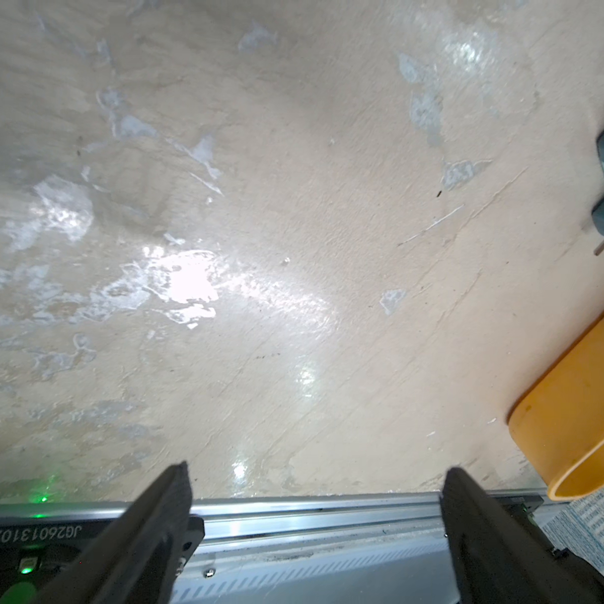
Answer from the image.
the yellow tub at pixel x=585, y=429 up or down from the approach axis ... down
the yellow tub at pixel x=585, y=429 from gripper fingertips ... 11.9 in
